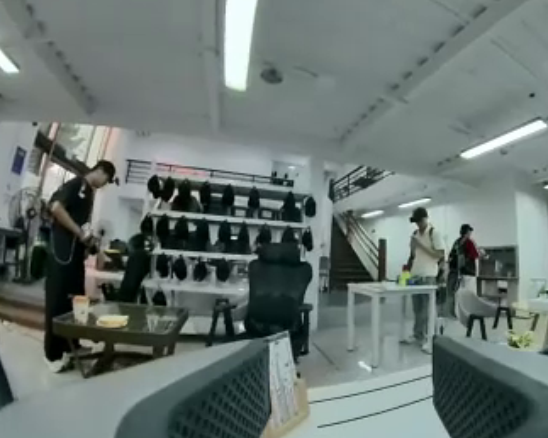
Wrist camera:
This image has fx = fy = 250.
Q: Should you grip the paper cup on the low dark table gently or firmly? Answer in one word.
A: Gently
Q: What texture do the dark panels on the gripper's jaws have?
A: A grid of small bumps or holes
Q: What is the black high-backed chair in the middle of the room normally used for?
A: It is normally used for sitting on, such as when working at a desk.
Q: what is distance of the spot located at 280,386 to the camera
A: 0.36 m
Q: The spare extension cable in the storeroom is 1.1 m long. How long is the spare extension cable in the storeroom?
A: The spare extension cable is 1.1 m long.
